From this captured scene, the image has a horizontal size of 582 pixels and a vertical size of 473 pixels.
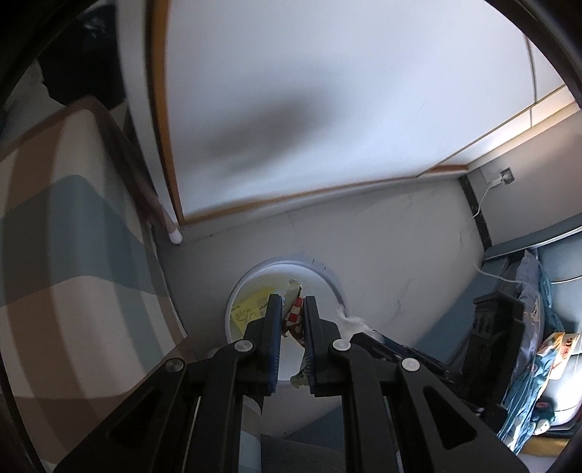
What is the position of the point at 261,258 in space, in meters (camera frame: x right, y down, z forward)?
(-0.072, 0.026, 0.551)

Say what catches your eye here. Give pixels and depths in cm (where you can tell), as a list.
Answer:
- white round bin (333, 280): 35.5 cm
- red-and-white checked wrapper (295, 309): 12.0 cm
- checked cloth (73, 226)
- white cable (480, 202)

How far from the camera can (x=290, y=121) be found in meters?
0.22

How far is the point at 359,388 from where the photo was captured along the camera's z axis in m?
0.05

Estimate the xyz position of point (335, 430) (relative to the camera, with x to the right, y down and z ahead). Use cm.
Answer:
(10.9, 44.5, 40.6)

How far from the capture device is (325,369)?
0.07m

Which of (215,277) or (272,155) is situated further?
(215,277)

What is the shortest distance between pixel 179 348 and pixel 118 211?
17.3cm

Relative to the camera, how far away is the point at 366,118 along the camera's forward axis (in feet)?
0.84

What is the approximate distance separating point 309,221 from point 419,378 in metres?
0.58

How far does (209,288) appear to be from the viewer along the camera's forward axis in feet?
1.61

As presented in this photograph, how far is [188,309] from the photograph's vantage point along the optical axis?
1.523 ft

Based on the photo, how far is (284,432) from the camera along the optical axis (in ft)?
1.46

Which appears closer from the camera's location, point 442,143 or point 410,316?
point 442,143

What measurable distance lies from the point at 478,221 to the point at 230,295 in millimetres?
1493

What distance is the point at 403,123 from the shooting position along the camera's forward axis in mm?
289

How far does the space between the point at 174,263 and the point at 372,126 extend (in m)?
0.49

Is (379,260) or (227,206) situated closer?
(227,206)
